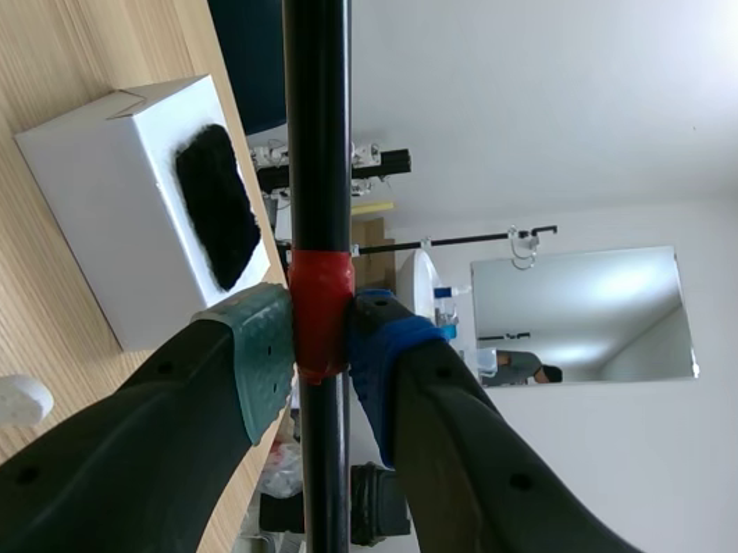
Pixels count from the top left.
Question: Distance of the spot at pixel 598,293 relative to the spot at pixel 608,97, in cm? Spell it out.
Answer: One hundred two centimetres.

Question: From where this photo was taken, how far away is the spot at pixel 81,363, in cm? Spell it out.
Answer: Thirty-three centimetres.

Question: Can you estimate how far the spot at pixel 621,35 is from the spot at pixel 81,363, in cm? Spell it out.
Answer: One hundred eighty-nine centimetres.

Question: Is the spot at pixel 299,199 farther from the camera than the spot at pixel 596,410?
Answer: Nope.

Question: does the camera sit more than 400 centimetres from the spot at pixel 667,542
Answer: Nope.

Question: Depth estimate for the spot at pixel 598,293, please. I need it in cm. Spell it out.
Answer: Two hundred sixty-four centimetres.

